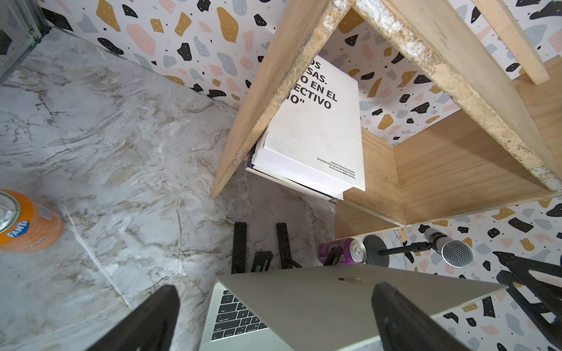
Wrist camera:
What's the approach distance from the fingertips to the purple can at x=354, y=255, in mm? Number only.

272

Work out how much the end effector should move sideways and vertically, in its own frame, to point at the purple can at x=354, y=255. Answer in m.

right by 0.177 / down by 0.255

